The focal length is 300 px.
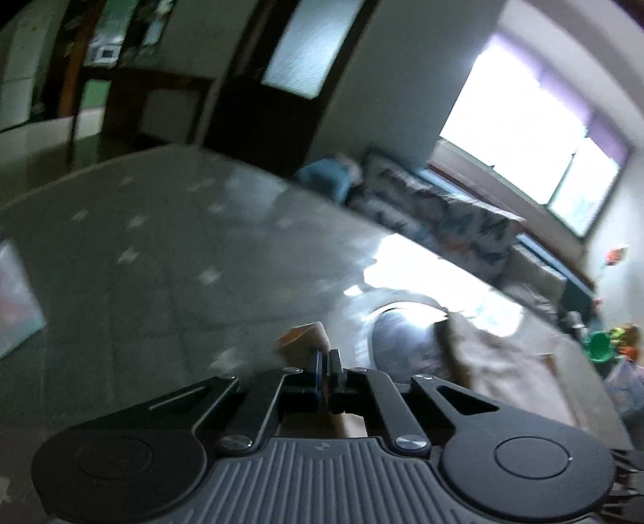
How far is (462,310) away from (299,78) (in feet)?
7.88

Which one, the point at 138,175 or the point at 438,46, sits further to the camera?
the point at 438,46

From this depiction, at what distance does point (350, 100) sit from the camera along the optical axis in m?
1.76

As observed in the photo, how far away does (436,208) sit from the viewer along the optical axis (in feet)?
5.69

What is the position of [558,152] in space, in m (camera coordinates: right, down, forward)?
(2.294, -1.277, 2.026)

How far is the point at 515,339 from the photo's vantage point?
46.7 centimetres

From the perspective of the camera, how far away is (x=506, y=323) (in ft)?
1.66

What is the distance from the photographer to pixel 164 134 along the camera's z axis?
6.749 ft

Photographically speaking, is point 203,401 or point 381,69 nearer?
point 203,401

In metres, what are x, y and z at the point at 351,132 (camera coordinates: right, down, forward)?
(0.193, -1.040, 1.872)

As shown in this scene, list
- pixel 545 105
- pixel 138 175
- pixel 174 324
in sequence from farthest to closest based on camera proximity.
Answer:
1. pixel 545 105
2. pixel 138 175
3. pixel 174 324

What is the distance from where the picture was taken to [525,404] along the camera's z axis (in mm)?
312

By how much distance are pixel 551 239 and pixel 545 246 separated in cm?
36.4

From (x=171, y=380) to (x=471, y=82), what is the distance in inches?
117.89

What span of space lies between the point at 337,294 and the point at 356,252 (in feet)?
0.44

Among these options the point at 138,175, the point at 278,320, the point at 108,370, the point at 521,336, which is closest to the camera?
the point at 108,370

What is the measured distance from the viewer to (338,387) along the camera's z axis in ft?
0.36

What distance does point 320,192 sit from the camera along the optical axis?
4.182ft

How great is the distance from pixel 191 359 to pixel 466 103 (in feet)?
9.54

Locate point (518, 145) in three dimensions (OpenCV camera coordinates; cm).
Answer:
(183.1, -129.3, 215.0)

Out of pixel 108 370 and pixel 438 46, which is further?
pixel 438 46

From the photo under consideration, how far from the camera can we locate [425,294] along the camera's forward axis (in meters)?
0.46

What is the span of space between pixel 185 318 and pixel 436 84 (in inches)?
83.37
